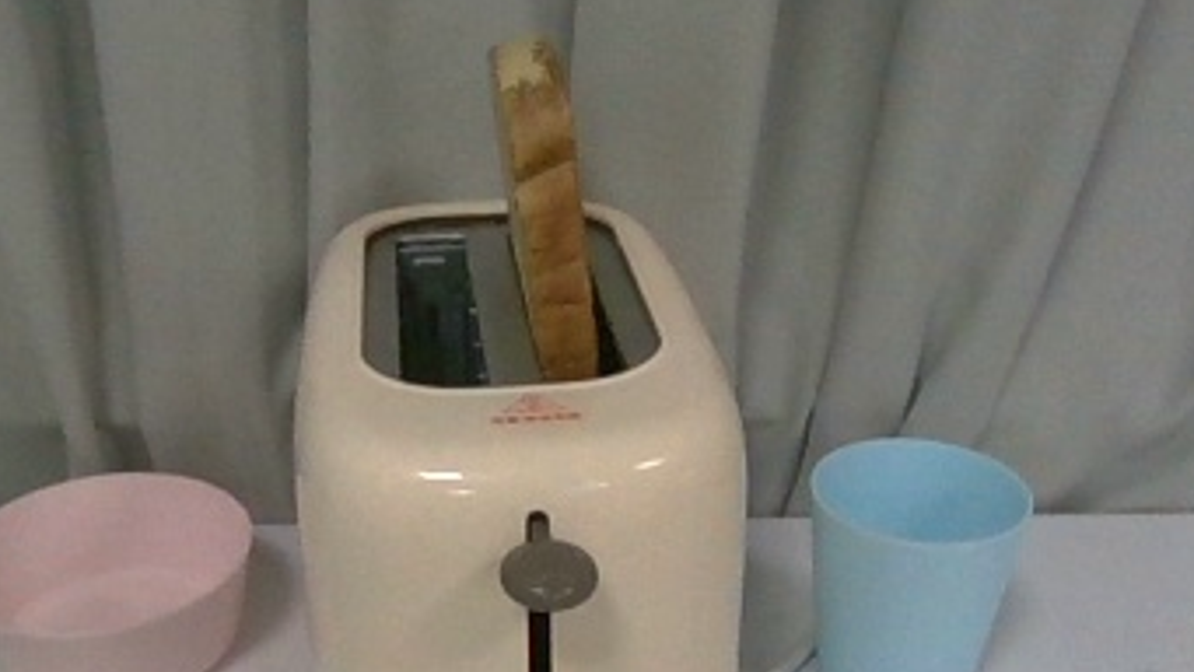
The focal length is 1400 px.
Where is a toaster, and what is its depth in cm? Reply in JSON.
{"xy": [523, 544], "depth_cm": 35.0}
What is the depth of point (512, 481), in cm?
36.1
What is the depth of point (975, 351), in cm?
56.9
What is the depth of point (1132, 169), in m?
0.53
